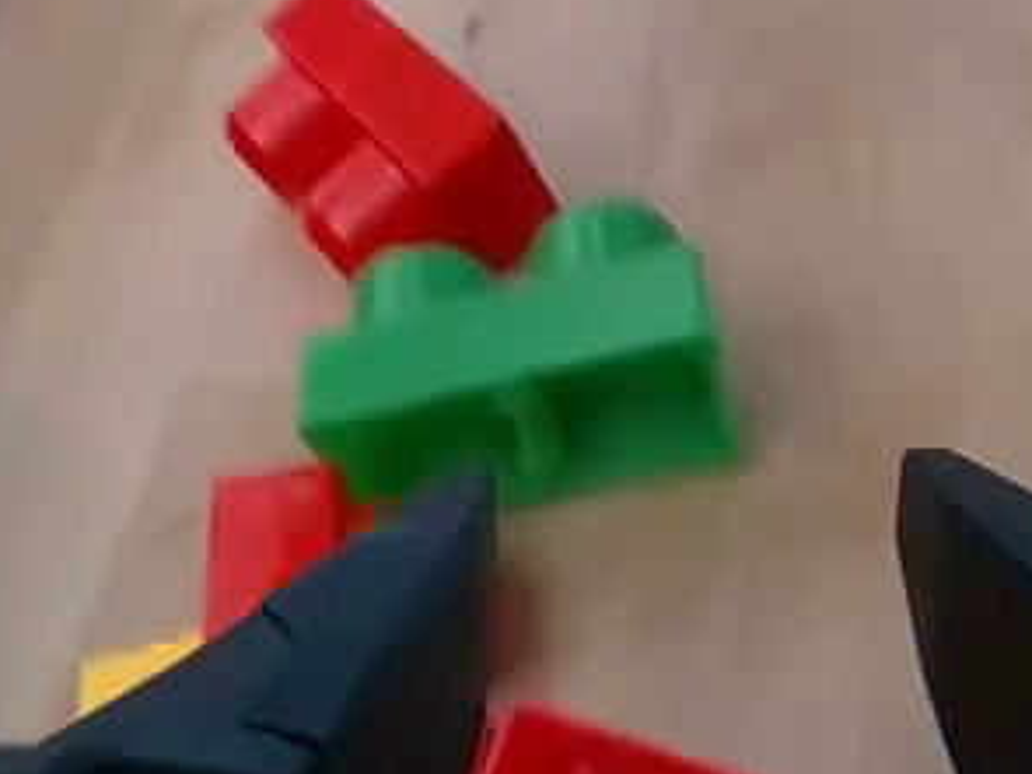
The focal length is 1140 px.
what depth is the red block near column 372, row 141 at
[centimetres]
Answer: 20.1cm
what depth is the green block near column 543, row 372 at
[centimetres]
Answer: 16.4cm
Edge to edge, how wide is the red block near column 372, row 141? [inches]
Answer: 1.5in
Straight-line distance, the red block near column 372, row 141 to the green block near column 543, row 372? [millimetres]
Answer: 62mm
